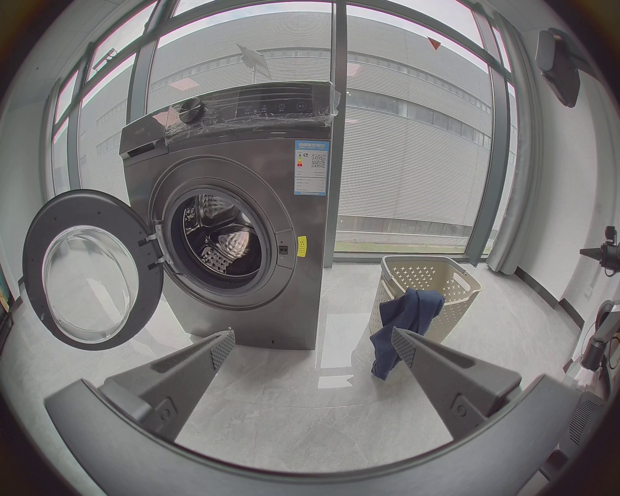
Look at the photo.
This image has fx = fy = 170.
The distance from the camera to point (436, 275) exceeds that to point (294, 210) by 30.9 centimeters.
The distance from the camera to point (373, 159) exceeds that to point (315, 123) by 73.0 centimeters.
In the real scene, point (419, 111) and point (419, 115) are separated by 3.5 centimeters, point to point.
